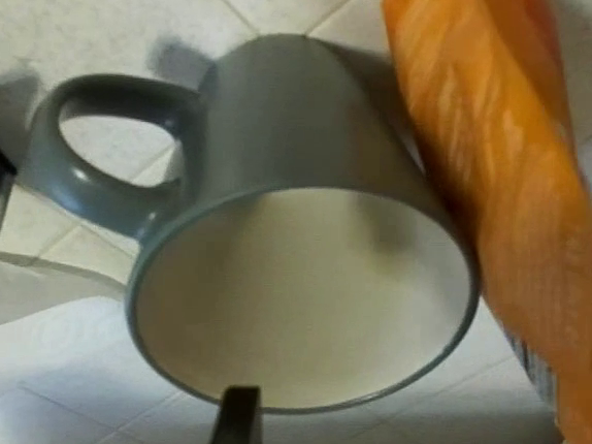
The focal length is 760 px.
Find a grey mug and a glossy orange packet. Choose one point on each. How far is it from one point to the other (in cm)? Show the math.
Grey mug: at (301, 289), depth ≈ 26.7 cm
Glossy orange packet: at (466, 8), depth ≈ 18.6 cm
Offset in the image plane ≈ 7.7 cm
Depth offset = 26.7 - 18.6 = 8.1 cm
Straight-line distance = √(offset in the image plane² + depth offset²) = √(7.7² + 8.1²) = 11.2 cm
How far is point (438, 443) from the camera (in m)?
0.472
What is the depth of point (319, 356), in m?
0.252
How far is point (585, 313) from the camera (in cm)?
16.6
